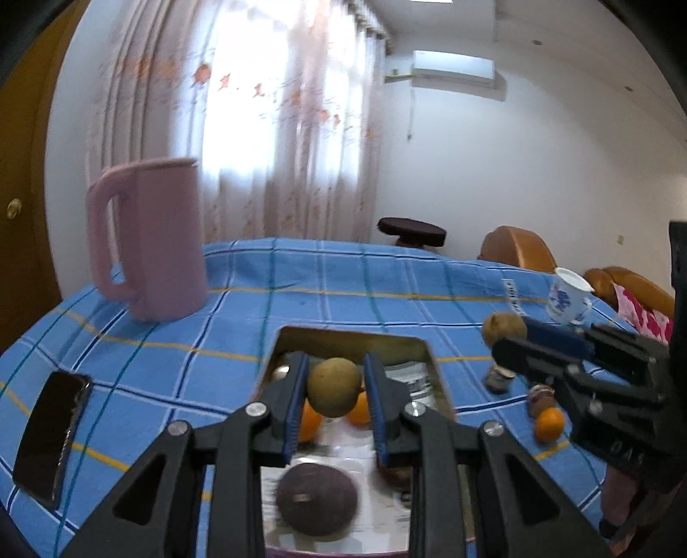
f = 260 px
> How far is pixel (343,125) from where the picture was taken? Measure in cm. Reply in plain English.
From where the picture was taken, pixel (343,125) is about 172.2 cm away.
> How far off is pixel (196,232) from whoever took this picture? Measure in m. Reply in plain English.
From the lens, pixel (196,232) is about 0.316 m away.
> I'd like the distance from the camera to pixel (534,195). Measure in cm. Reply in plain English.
Measured from the camera, pixel (534,195) is 184.4 cm away.
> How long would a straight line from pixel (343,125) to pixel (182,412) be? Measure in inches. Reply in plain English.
distance from pixel (343,125) to pixel (182,412) is roughly 82.3 in
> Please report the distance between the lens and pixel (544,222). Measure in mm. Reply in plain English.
The range from the camera to pixel (544,222) is 1887 mm.
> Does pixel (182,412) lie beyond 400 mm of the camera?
No.
